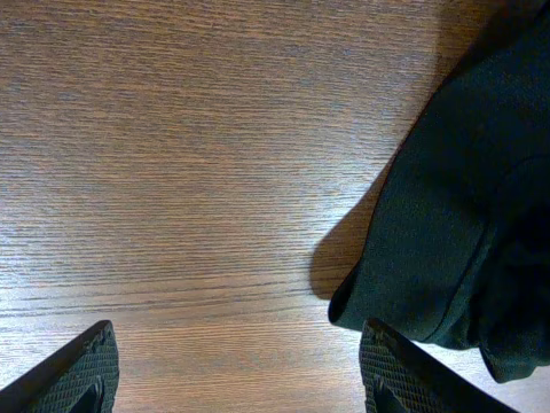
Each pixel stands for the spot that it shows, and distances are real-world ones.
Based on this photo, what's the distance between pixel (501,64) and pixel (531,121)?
3.6 cm

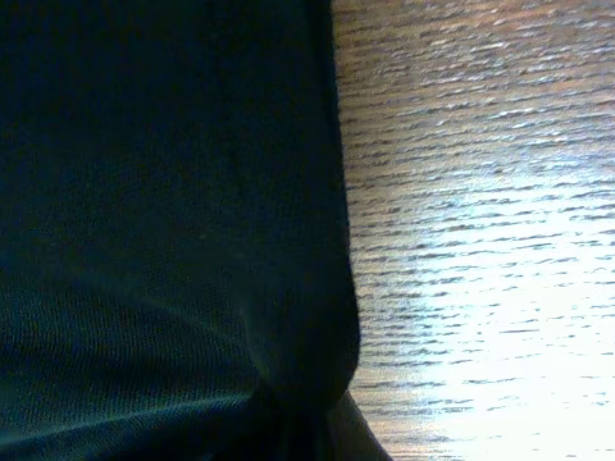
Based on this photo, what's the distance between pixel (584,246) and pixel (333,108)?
5.5 cm

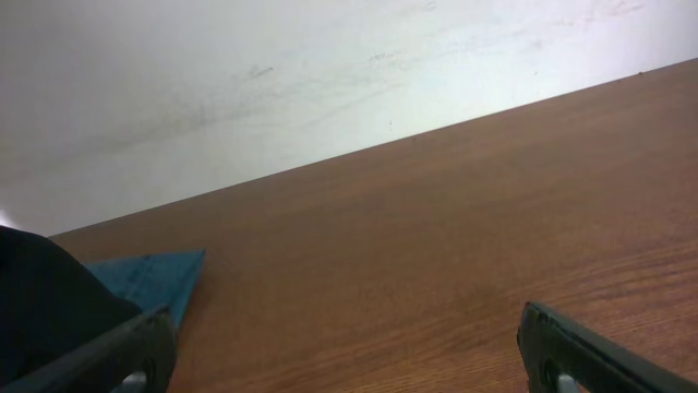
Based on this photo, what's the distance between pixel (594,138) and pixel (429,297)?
35.4 cm

